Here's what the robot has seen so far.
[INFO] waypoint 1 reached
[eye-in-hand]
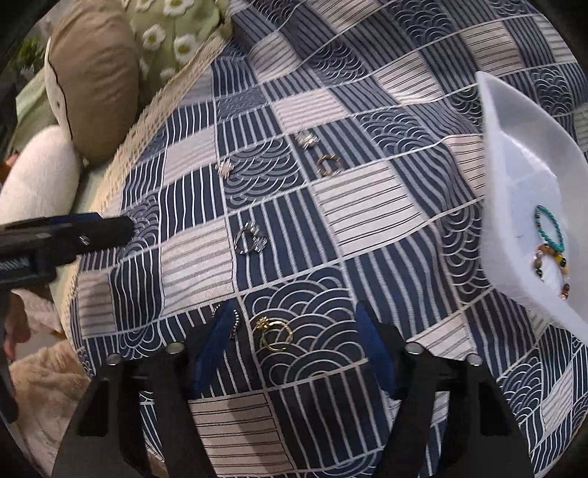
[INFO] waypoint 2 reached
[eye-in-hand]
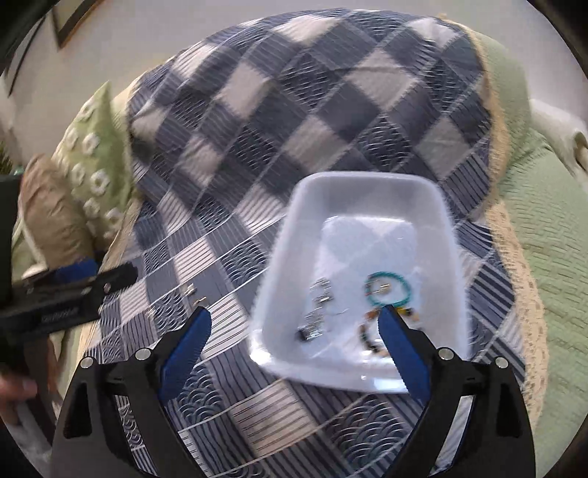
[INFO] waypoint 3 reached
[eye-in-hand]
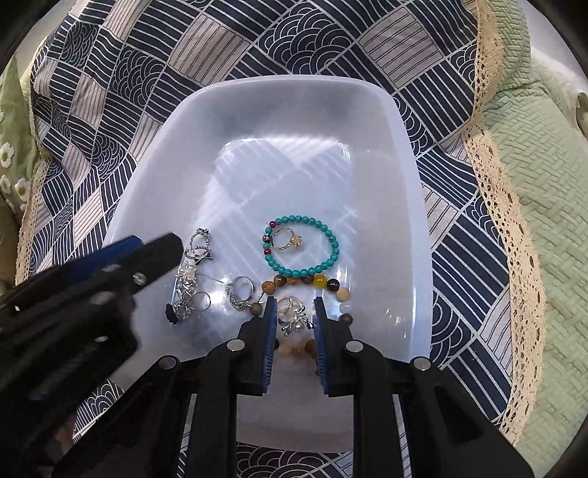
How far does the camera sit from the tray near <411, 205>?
0.117 metres or so.
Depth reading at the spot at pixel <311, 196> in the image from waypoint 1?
Estimated at 0.183 metres.
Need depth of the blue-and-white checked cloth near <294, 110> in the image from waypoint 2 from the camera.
Depth: 0.292 metres.
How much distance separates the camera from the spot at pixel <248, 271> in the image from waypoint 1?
The depth is 0.166 metres.
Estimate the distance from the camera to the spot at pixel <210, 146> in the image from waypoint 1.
It's 0.230 metres away.
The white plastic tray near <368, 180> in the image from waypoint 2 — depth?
I'd estimate 0.321 metres.
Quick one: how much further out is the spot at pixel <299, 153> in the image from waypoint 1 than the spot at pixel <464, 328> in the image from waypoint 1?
The spot at pixel <299, 153> in the image from waypoint 1 sits 0.082 metres further back.
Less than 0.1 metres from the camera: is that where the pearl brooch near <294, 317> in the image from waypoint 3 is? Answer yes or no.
no
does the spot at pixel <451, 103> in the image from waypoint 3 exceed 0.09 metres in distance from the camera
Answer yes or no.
yes
